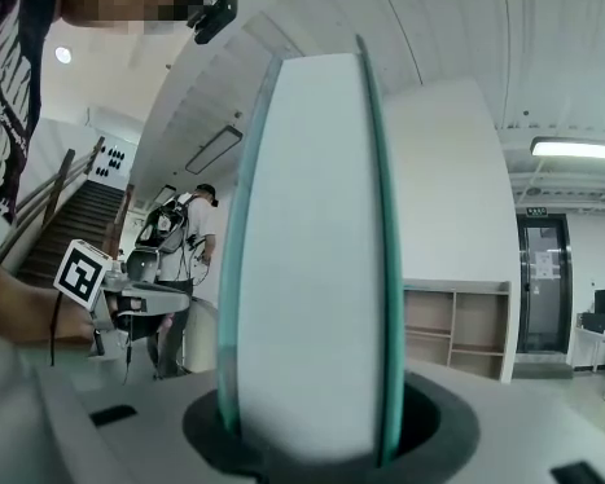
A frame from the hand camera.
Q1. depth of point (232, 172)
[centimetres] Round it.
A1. 282 centimetres

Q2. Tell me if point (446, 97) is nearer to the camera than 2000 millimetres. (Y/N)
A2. Y

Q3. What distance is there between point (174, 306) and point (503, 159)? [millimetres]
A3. 1535 millimetres

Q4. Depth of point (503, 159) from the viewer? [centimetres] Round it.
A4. 74 centimetres

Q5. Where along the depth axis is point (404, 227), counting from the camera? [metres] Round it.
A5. 1.07 metres

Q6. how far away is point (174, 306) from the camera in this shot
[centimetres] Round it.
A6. 27 centimetres

